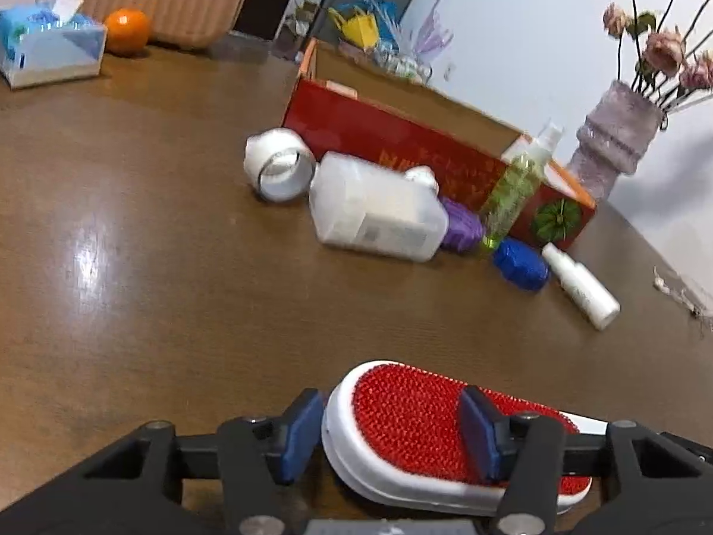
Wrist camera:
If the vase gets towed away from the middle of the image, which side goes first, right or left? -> Right
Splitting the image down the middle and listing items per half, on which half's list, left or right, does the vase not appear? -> Left
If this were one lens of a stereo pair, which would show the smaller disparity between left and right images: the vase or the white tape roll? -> The vase
